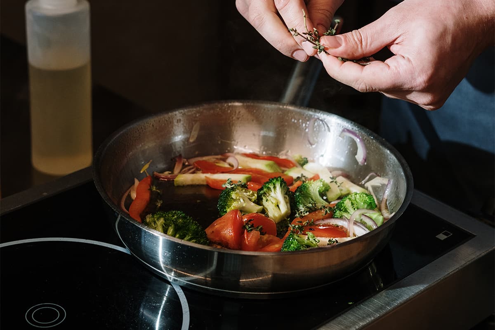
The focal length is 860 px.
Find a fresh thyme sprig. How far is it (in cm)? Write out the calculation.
Location: (316, 40)
Edge pixels: (291, 28), (368, 62)
Apparent span = √((368 − 291)² + (62 − 28)²) = 84 px
True span ≈ 6.9 cm
Distance from the camera = focal length × true span ÷ apparent span = 860 × 6.9 ÷ 84 = 70.6 cm
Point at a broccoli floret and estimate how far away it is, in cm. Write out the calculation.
Location: (177, 226)
Edge pixels: (146, 215), (208, 241)
Apparent span = √((208 − 146)² + (241 − 215)²) = 67 px
True span ≈ 5.4 cm
Distance from the camera = focal length × true span ÷ apparent span = 860 × 5.4 ÷ 67 = 69.3 cm
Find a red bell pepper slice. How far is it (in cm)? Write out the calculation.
Location: (273, 158)
Edge pixels: (242, 154), (295, 165)
Apparent span = √((295 − 242)² + (165 − 154)²) = 54 px
True span ≈ 5.3 cm
Distance from the camera = focal length × true span ÷ apparent span = 860 × 5.3 ÷ 54 = 84.4 cm
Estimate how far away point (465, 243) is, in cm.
72.6
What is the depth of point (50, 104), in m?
0.96
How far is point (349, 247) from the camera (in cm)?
63.1
